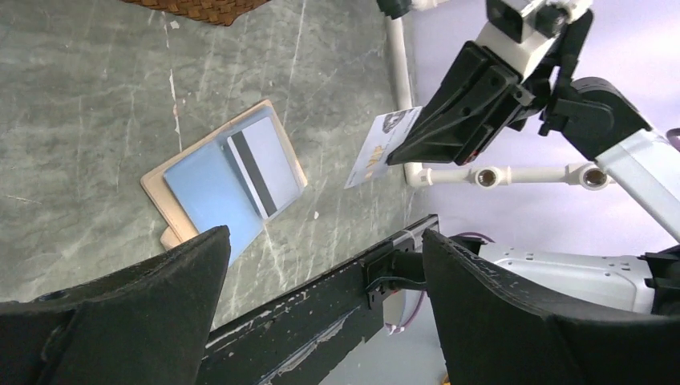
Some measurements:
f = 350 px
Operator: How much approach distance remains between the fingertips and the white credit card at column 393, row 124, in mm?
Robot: 150
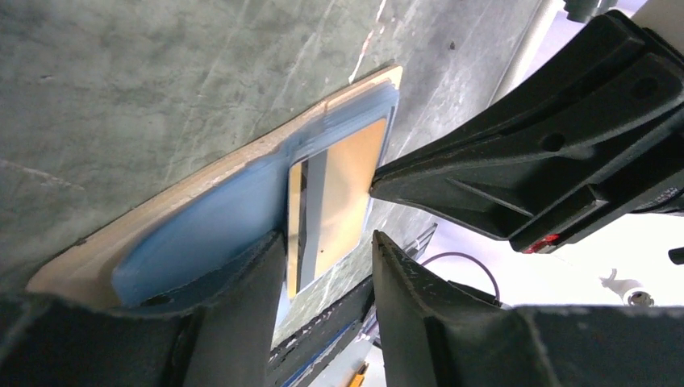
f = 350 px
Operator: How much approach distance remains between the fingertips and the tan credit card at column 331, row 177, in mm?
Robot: 17
